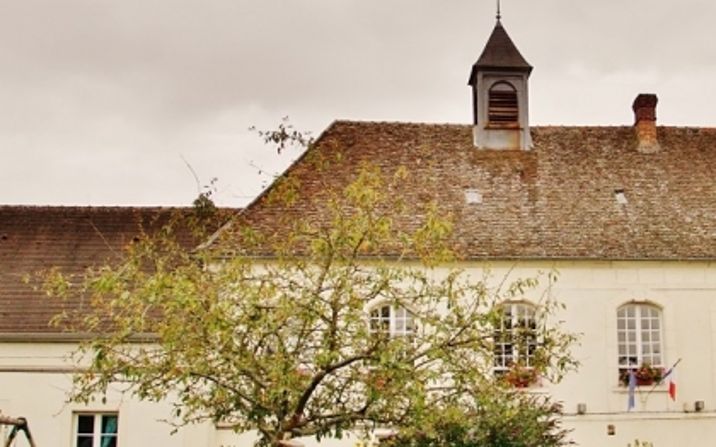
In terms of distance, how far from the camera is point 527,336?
9.20 meters

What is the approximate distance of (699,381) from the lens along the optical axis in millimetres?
18527

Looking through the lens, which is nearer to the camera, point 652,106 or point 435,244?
point 435,244

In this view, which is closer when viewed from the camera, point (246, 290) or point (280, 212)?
point (246, 290)

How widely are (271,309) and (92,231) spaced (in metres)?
13.7

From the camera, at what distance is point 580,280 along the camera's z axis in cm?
1875

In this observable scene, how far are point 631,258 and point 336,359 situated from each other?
12.0m

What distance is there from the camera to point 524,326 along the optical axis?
363 inches

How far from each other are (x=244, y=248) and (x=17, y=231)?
13.0 meters

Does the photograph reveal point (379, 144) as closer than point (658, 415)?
No

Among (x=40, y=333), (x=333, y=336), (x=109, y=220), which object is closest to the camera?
(x=333, y=336)

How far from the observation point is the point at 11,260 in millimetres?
19801

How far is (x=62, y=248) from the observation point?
20249 millimetres

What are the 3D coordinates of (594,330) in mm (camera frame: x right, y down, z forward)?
(4867, 2198, 18584)

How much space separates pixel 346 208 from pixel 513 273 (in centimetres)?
936

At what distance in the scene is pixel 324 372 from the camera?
26.6 ft

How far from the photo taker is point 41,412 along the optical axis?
57.6 feet

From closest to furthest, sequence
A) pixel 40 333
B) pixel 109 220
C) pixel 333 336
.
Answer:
pixel 333 336 < pixel 40 333 < pixel 109 220

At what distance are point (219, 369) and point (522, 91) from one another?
15.7 m

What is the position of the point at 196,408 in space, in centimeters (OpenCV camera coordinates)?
(-151, 173, 847)

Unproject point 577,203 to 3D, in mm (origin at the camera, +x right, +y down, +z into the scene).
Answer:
(4891, -436, 20156)

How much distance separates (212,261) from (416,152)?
1262 cm

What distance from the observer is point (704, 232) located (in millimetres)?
19521
